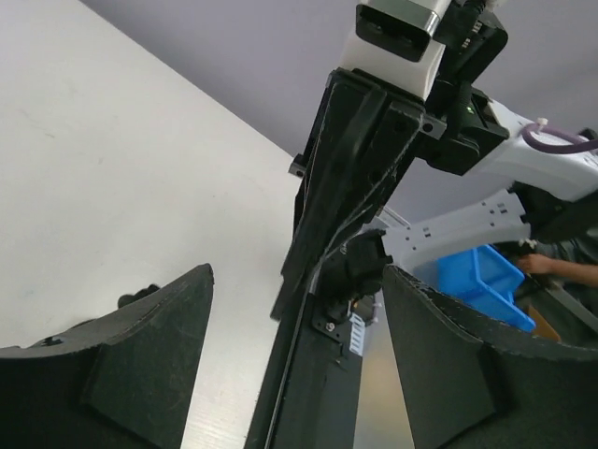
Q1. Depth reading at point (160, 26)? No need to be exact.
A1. 711 mm

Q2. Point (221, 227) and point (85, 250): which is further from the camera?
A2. point (221, 227)

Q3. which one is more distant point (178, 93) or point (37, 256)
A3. point (178, 93)

